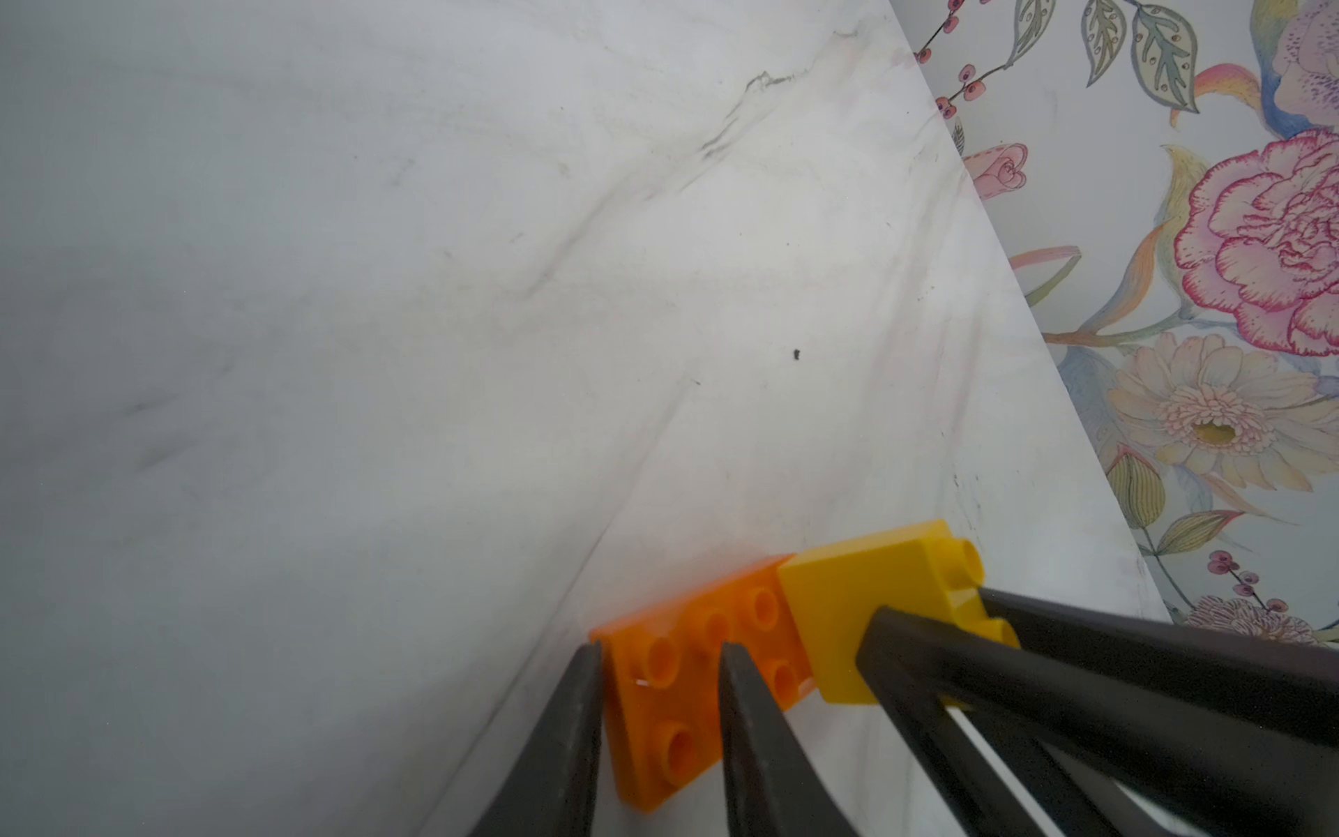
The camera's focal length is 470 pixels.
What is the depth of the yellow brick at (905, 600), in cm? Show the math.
Actual size ≈ 4.2 cm
Edge pixels: (802, 641), (983, 571)
Size in the image = √((983 - 802)² + (641 - 571)²) = 194 px
Depth = focal length × actual size / size in the image = 470 × 4.2 / 194 = 10.2 cm
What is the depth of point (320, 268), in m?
0.092
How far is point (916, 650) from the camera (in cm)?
9.2
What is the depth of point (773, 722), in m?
0.072
